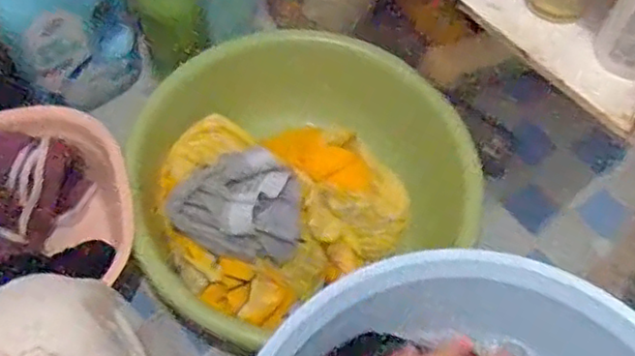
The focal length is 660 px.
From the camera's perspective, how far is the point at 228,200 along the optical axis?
0.723 meters

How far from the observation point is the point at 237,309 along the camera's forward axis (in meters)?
0.736

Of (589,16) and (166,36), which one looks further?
(166,36)

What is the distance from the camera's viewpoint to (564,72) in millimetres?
622

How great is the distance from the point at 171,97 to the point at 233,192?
165 mm

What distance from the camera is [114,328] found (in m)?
0.407

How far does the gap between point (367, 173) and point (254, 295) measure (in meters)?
0.203

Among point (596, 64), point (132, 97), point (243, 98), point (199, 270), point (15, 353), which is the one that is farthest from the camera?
point (132, 97)

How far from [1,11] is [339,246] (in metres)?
0.474

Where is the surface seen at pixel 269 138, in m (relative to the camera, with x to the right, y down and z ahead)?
(-0.062, -0.051, 0.853)

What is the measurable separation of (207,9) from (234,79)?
0.130m

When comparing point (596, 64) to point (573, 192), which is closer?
point (596, 64)

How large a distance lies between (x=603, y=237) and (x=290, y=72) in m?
0.488

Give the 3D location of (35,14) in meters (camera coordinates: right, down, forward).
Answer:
(-0.328, -0.189, 0.767)

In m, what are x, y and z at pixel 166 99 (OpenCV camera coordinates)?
(-0.185, -0.096, 0.806)

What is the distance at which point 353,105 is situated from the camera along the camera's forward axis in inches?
33.34

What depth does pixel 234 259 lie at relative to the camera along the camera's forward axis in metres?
0.722

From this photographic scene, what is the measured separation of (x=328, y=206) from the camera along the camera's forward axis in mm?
780

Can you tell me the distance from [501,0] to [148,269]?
0.461m

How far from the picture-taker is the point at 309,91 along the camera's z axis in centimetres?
84.4

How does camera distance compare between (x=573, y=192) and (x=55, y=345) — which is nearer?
(x=55, y=345)

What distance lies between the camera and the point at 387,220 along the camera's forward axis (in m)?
0.829

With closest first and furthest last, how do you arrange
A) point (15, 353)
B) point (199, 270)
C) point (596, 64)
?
1. point (15, 353)
2. point (596, 64)
3. point (199, 270)
